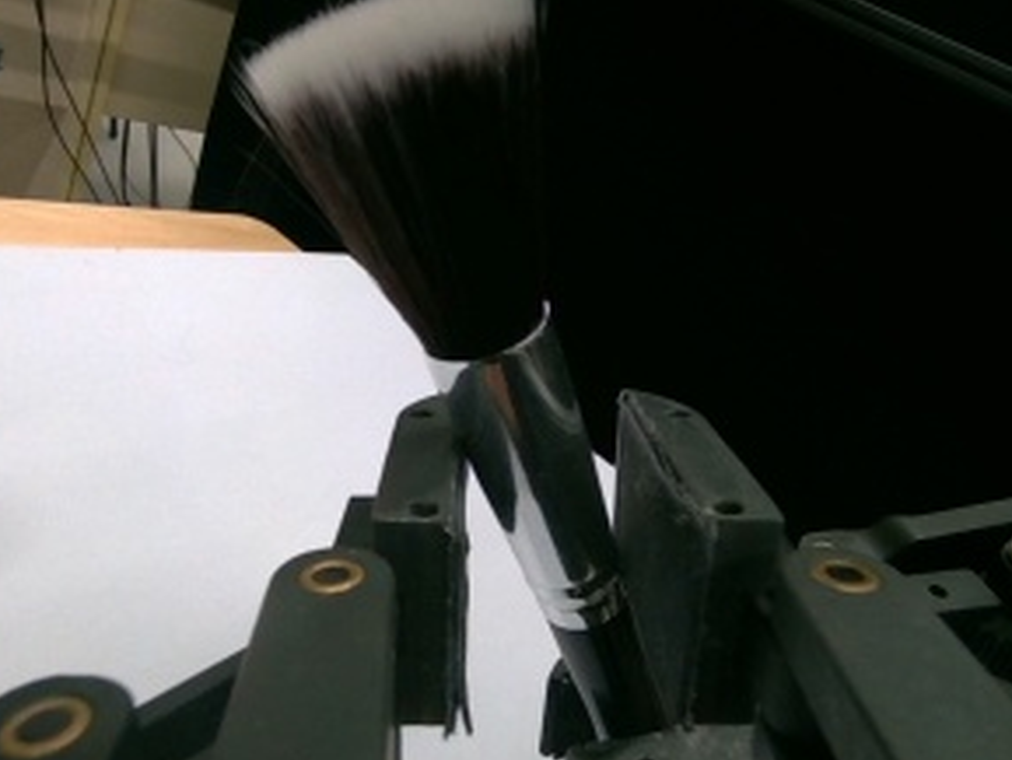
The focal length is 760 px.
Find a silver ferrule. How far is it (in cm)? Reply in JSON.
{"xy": [509, 390], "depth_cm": 7.6}
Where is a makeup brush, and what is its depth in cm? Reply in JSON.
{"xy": [386, 92], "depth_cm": 5.4}
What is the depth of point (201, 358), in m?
0.39
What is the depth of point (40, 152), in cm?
154.0
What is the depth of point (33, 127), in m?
1.54
